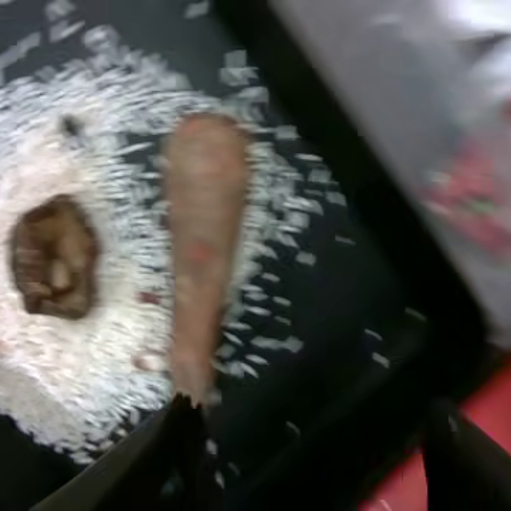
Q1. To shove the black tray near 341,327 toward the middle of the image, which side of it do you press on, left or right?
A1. Right

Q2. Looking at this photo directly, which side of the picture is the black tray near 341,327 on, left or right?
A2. Right

